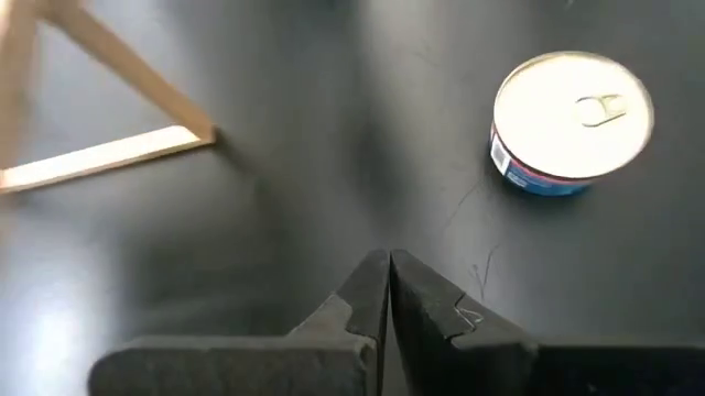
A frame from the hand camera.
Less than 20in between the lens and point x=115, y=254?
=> Yes
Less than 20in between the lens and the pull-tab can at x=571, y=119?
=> Yes
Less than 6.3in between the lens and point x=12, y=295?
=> No
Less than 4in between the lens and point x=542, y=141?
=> No
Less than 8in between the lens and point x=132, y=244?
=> No
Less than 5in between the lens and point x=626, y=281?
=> No
